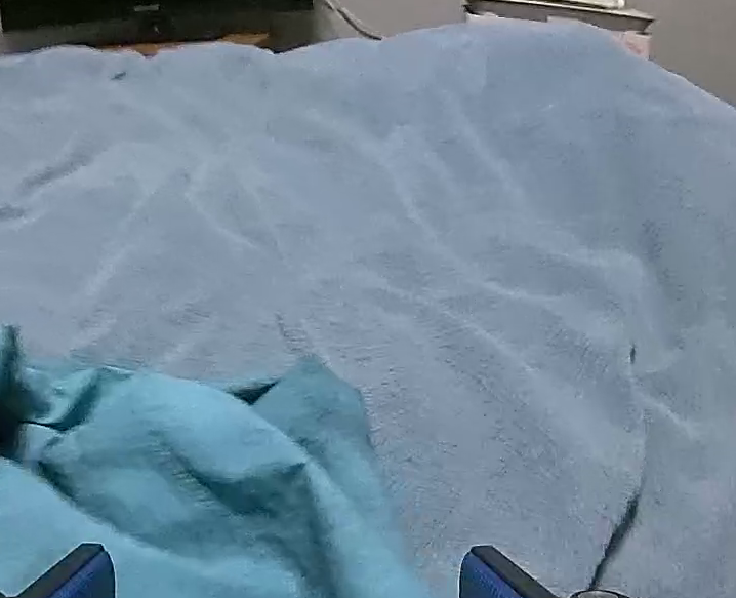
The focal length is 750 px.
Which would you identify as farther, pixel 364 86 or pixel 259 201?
pixel 364 86

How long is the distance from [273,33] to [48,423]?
5.813 feet

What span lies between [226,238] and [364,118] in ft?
0.715

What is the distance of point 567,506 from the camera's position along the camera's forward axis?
271 mm

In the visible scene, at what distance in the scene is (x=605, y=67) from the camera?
615 mm

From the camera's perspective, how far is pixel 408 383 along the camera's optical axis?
1.100 ft

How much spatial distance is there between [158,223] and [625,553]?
1.219ft

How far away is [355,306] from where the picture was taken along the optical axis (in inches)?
15.72

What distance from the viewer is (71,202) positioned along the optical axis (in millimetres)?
548

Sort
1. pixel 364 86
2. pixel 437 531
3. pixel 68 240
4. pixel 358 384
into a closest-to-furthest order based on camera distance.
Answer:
pixel 437 531, pixel 358 384, pixel 68 240, pixel 364 86

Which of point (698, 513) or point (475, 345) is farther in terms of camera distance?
point (475, 345)

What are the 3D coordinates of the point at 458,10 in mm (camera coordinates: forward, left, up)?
(1800, -232, 705)

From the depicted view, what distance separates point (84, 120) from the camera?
0.729m

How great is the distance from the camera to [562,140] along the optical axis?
560 mm

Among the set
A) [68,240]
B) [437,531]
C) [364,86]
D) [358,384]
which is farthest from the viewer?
[364,86]

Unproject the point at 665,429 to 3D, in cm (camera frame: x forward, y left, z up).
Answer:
(31.1, -12.8, -5.3)

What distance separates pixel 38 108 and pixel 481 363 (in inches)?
24.76

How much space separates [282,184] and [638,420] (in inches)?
12.61

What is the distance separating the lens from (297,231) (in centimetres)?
48.4

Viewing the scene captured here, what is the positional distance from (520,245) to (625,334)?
4.07 inches

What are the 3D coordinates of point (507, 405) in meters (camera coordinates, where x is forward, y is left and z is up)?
(0.323, -0.060, -0.044)

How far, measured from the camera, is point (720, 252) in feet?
1.388

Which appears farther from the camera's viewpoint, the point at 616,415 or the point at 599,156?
the point at 599,156
